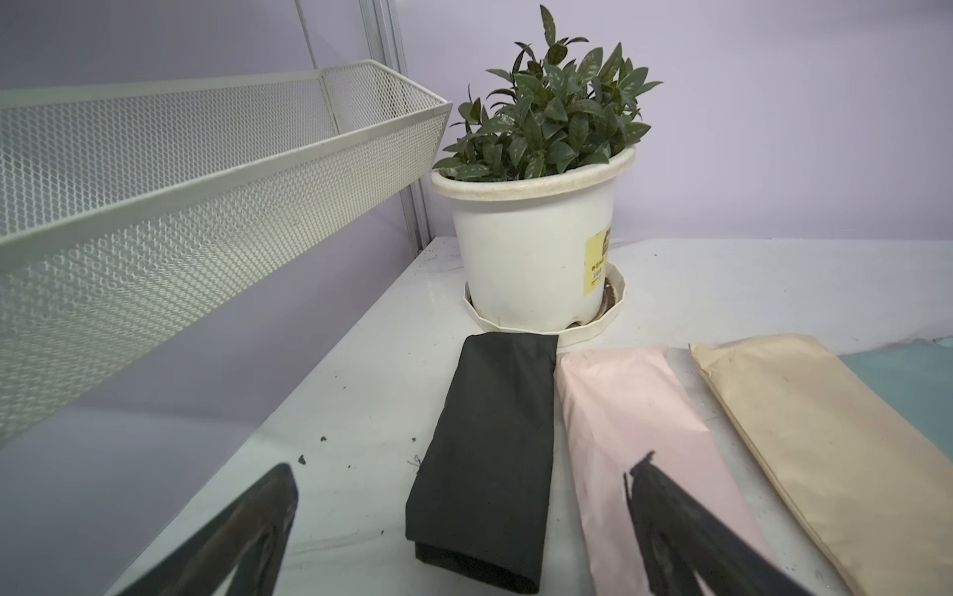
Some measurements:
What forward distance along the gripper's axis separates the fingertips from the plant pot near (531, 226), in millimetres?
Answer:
170 mm
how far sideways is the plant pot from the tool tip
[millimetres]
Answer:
right by 44 mm
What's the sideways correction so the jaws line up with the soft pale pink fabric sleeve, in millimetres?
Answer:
right by 101 mm
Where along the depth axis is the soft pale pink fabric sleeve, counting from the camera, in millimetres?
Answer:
209 mm
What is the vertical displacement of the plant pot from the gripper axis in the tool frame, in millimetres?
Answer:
up by 20 mm
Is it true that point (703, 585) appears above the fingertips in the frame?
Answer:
no
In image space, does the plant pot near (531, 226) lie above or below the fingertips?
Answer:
above
